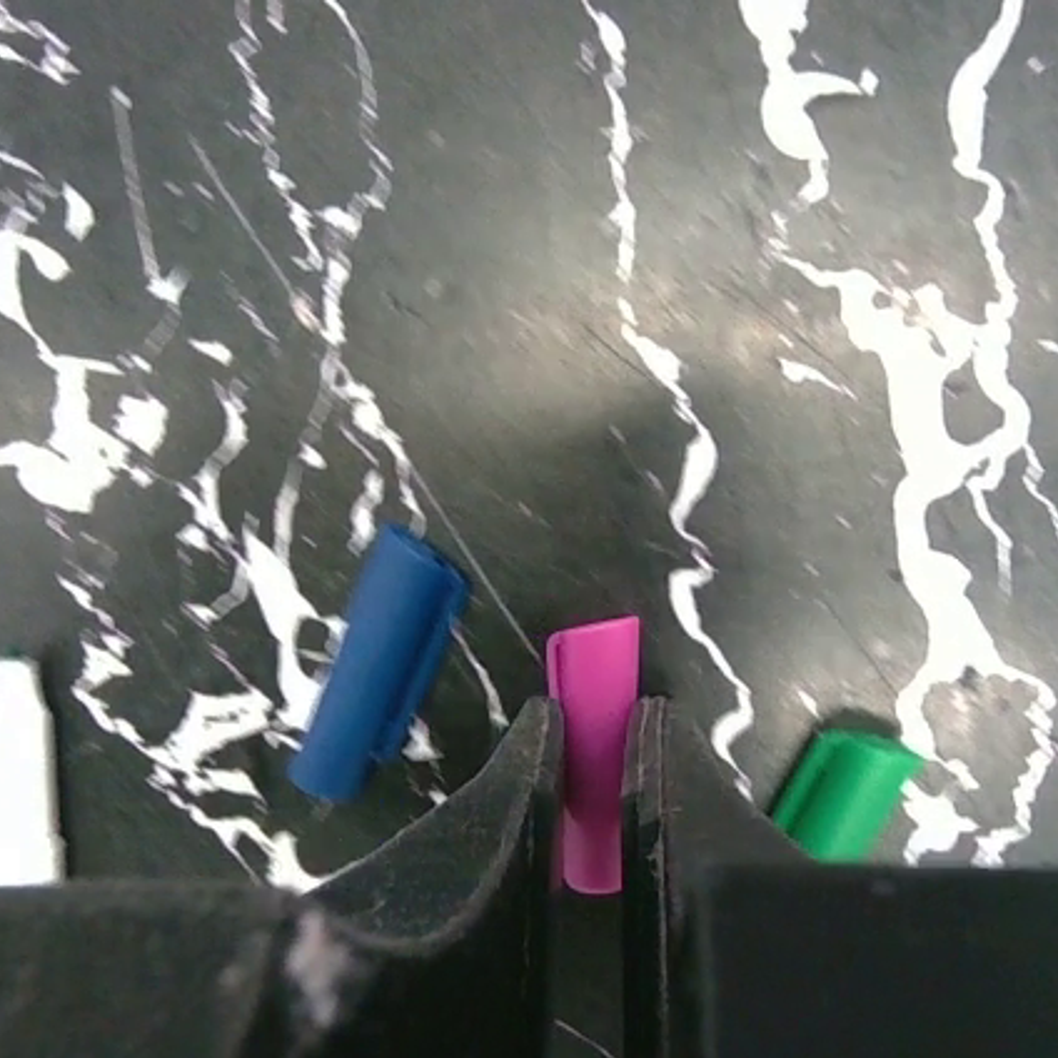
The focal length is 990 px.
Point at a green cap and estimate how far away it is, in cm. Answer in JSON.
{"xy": [839, 799], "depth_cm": 14.6}
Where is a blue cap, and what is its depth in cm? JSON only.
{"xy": [405, 605], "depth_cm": 14.1}
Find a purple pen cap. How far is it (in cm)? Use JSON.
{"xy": [595, 655], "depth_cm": 14.5}
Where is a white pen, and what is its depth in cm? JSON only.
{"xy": [23, 849], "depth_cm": 15.0}
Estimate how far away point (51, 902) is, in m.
0.033
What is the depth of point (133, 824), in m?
0.157
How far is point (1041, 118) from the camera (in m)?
0.138
